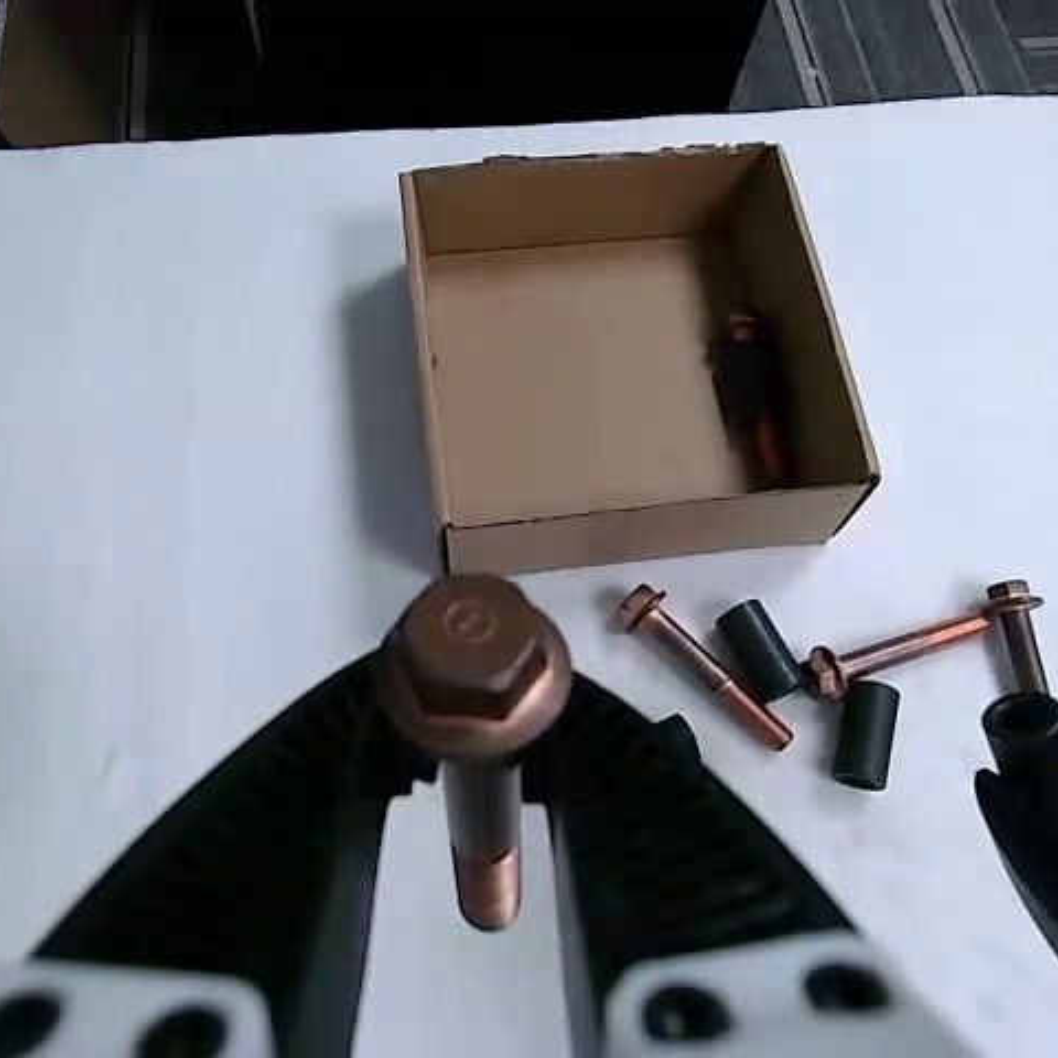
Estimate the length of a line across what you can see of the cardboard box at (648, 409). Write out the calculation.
True size ≈ 15.7 cm
Edge pixels: (622, 155), (663, 556)
Size in pixels = √((663 − 622)² + (556 − 155)²) = 403 px
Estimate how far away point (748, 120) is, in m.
0.459
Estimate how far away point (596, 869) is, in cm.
9.4
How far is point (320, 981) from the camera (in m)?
0.083
